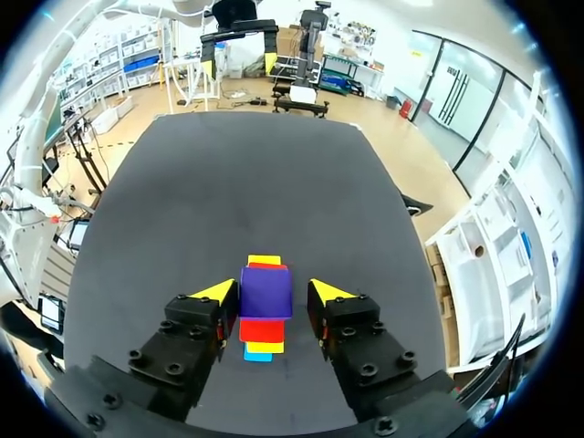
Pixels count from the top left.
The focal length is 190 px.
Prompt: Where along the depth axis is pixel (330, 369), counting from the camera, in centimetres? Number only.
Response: 18.0

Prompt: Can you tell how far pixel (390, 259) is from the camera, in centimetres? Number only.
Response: 28.6

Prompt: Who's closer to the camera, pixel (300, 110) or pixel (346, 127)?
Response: pixel (346, 127)

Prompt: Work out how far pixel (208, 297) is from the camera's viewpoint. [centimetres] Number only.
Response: 8.4

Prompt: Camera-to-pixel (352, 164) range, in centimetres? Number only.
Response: 42.8

